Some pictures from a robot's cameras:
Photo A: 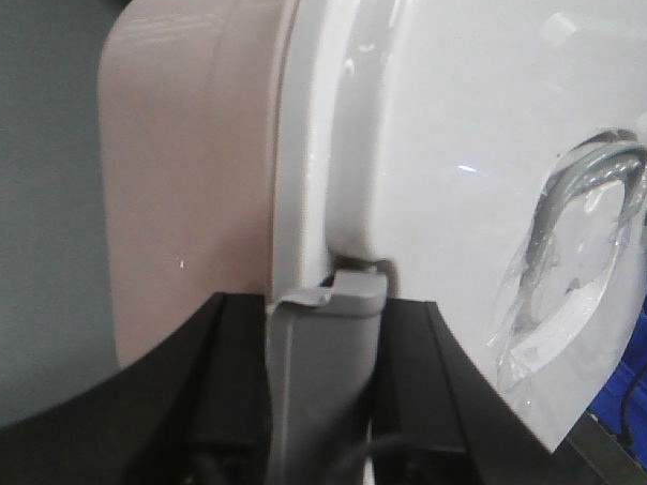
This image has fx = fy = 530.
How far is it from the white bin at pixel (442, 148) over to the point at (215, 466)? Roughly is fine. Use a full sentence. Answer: A string stretched from the white bin at pixel (442, 148) to the point at (215, 466) would measure 8 cm.
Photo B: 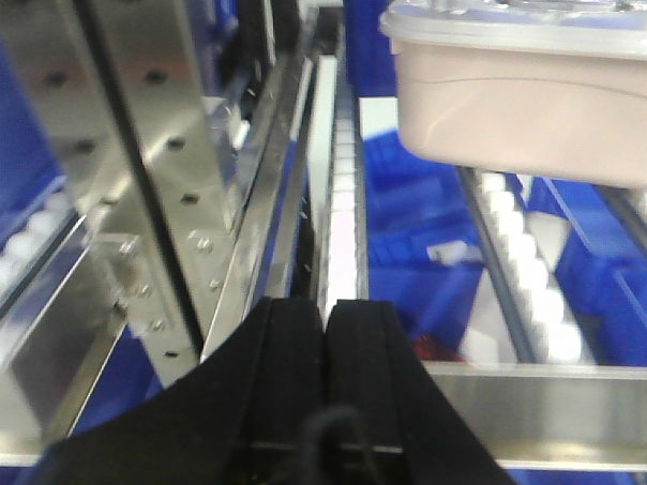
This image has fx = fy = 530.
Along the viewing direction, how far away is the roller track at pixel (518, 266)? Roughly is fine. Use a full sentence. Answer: The camera sees the roller track at pixel (518, 266) at a depth of 41 cm.
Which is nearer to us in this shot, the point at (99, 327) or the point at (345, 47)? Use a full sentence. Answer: Of the point at (99, 327) and the point at (345, 47), the shallower in depth is the point at (99, 327).
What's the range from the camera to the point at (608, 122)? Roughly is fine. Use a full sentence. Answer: The photo places the point at (608, 122) at a depth of 46 cm.
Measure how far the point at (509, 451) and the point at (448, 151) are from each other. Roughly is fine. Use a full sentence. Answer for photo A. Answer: distance from the point at (509, 451) to the point at (448, 151) is roughly 7 cm
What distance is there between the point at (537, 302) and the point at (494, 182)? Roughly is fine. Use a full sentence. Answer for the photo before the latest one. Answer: The segment joining the point at (537, 302) and the point at (494, 182) has a length of 9 cm.
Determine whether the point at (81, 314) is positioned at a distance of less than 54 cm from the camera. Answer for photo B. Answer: Yes
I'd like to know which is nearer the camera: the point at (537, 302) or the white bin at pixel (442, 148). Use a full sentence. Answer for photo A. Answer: Looking at the point at (537, 302) and the white bin at pixel (442, 148), the camera sits closer to the white bin at pixel (442, 148).
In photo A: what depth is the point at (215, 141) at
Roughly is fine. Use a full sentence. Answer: Measured from the camera, the point at (215, 141) is 12 cm away.
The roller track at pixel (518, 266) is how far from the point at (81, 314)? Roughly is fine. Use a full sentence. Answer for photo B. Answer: In the real scene, the point at (81, 314) and the roller track at pixel (518, 266) are separated by 33 cm, point to point.
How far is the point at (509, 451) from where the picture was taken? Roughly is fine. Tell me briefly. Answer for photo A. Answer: The point at (509, 451) sits 7 cm from the camera.
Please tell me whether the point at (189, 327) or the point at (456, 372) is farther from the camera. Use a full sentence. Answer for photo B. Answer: When the point at (189, 327) and the point at (456, 372) are compared by camera distance, the farther is the point at (189, 327).
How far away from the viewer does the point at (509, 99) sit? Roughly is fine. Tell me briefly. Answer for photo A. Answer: The point at (509, 99) sits 13 cm from the camera.
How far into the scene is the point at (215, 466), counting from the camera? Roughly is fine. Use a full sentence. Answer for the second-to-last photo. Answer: The distance from the camera to the point at (215, 466) is 7 cm.
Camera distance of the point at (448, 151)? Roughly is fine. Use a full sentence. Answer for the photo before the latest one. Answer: The estimated depth of the point at (448, 151) from the camera is 12 cm.
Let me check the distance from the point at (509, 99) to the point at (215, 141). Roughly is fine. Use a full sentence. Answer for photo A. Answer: The straight-line distance between the point at (509, 99) and the point at (215, 141) is 7 cm.
